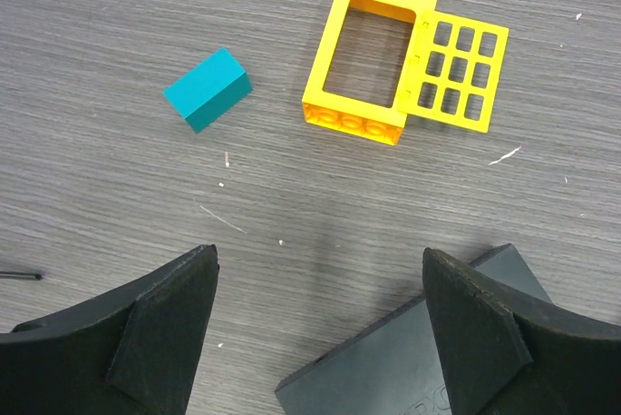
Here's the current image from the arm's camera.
Measure the teal block for me, longest side.
A: 15mm
B: 49mm
C: 88mm
D: 27mm
Answer: B: 49mm
How far into the scene is the teal block, counting from the camera?
A: 790mm
B: 441mm
C: 246mm
D: 1415mm
Answer: C: 246mm
